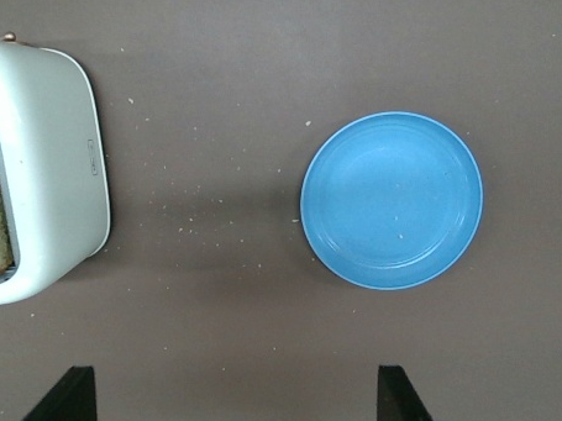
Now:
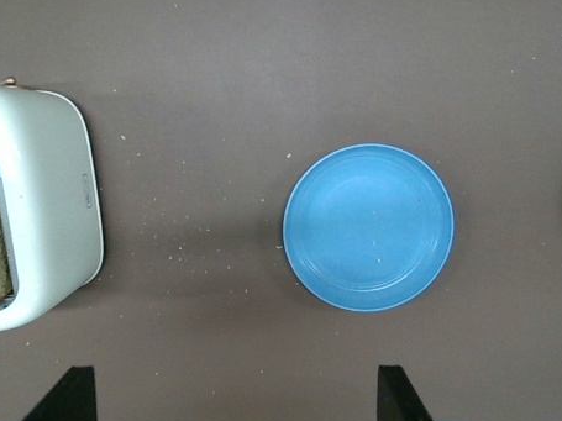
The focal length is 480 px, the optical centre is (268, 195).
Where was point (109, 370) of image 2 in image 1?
[116, 344]
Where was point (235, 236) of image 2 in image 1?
[249, 208]
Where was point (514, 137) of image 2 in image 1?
[551, 107]
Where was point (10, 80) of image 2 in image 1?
[9, 36]
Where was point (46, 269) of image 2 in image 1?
[49, 241]
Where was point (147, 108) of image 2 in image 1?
[157, 69]
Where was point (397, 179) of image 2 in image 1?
[423, 150]
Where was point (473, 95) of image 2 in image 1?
[510, 61]
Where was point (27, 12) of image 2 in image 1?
out of view
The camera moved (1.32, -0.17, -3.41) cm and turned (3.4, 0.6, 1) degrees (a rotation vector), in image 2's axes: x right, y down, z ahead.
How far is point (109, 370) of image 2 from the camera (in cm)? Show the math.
Same point in image 1: (116, 344)
Lens distortion: small
Corrected for the turn = (116, 344) rotated by (-3.4, -0.6, -1) degrees = (110, 379)
Parallax in y = 379 − 370 = 9 px, too small to triangulate
Estimated depth ≈ 60.4 cm
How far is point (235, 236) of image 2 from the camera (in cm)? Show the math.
Same point in image 1: (249, 208)
Lens distortion: small
Corrected for the turn = (249, 208) rotated by (-3.4, -0.6, -1) degrees = (244, 237)
Parallax in x = 244 − 235 = 9 px, too small to triangulate
Estimated depth ≈ 58.1 cm
